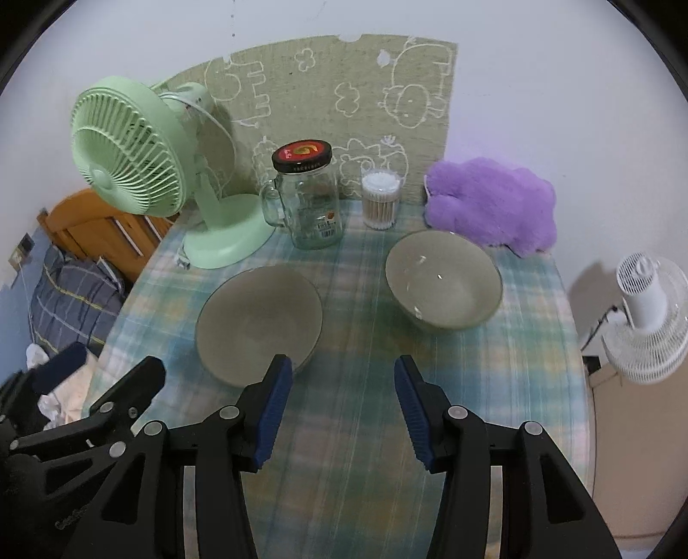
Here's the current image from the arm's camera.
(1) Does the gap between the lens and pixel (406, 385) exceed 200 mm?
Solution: No
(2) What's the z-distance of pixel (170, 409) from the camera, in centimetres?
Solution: 24.7 cm
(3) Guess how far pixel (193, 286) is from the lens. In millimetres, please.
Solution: 351 mm
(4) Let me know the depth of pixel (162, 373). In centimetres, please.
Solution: 11.1 cm
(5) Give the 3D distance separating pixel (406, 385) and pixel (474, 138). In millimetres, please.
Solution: 379 mm
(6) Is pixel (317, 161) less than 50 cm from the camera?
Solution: Yes
